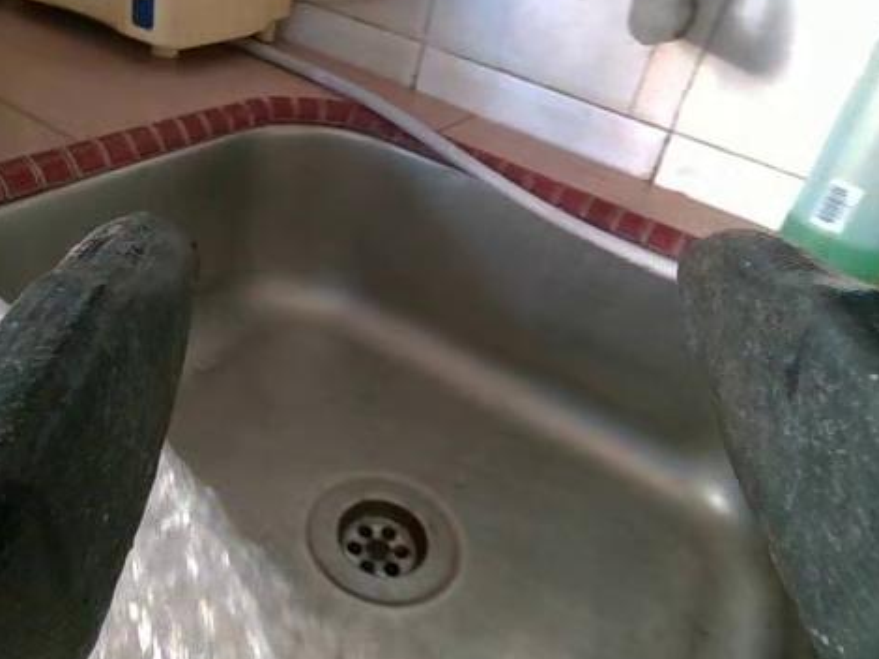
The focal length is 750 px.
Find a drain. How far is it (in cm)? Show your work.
Pixel: (382, 538)
Endpoints: (309, 541), (455, 541)
Apparent size = 455 − 309 = 146 px
True size ≈ 8.1 cm
Depth = focal length × true size / apparent size = 750 × 8.1 / 146 = 41.6 cm
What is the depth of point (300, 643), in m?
0.142
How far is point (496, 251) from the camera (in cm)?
46.8
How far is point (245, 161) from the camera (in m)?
0.479
